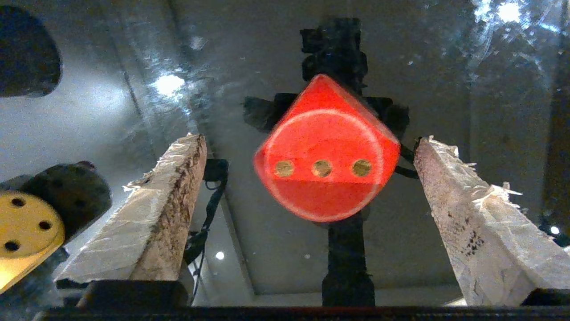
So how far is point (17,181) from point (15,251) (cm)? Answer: 4.6
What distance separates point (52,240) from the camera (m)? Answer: 0.188
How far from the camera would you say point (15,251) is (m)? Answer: 0.187
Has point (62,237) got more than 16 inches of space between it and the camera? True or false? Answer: False
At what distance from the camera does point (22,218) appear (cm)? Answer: 18.5
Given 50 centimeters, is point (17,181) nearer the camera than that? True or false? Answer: True
